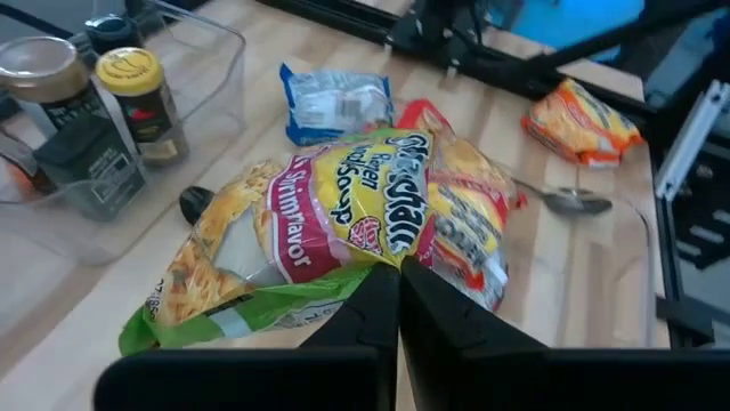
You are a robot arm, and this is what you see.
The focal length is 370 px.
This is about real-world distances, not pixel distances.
Input: How far do you reckon the spot at [27, 369] is from the spot at [137, 110]?
Output: Around 21.6 centimeters
Input: Quick check: how far is the spot at [163, 193] from the spot at [694, 85]?
Output: Around 65.3 centimeters
Input: the spot at [57, 167] further from lens than the spot at [137, 110]
Yes or no?
Output: No
Input: Tell me if the spot at [27, 369] is beyond 20 centimeters from the camera. Yes or no?
Output: Yes
Input: Which of the spot at [549, 127] and the spot at [476, 241] is at the greater distance from the camera?
Output: The spot at [549, 127]
Input: Less than 85 centimeters from the camera: is that where the spot at [694, 85] is? Yes or no?
Output: Yes
